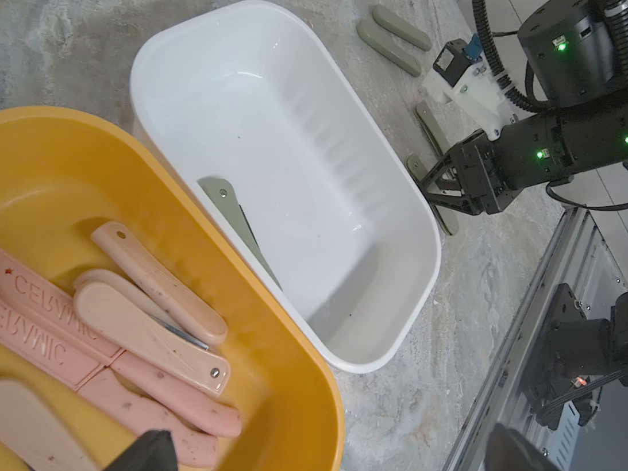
Q1. Is the white storage box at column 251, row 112 right of the gripper or left of it?
A1. Left

Q2. The white storage box - up or down from the tool axis in the wrist image?
A2. Up

Q3. How far forward of the tool tip is the white storage box, along the tool axis? Roughly is fine.
A3. 10 in

